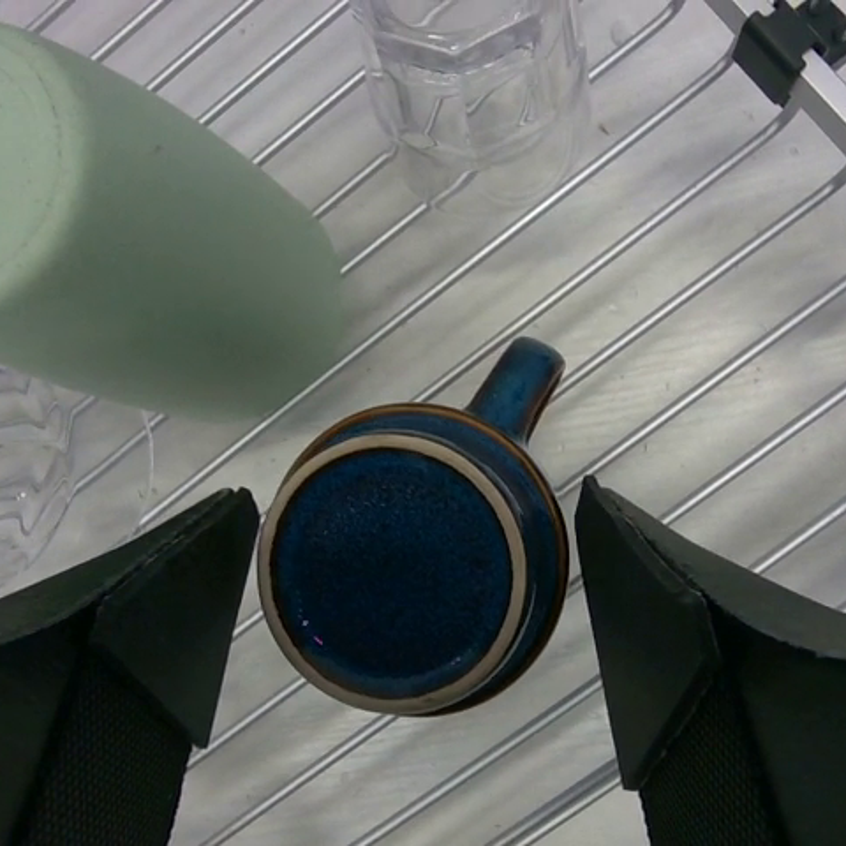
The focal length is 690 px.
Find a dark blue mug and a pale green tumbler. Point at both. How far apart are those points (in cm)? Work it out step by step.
Dark blue mug: pixel (402, 584), depth ≈ 12.3 cm
Pale green tumbler: pixel (103, 212), depth ≈ 11.6 cm
Offset across the image ≈ 8.2 cm
Depth offset = 12.3 − 11.6 = 0.7 cm
Total distance = √(offset across the image² + depth offset²) = √(8.2² + 0.7²) = 8.2 cm
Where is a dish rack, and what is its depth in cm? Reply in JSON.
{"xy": [753, 353], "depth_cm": 23.1}
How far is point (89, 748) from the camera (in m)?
0.086
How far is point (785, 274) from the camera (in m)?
0.233
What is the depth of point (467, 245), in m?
0.253
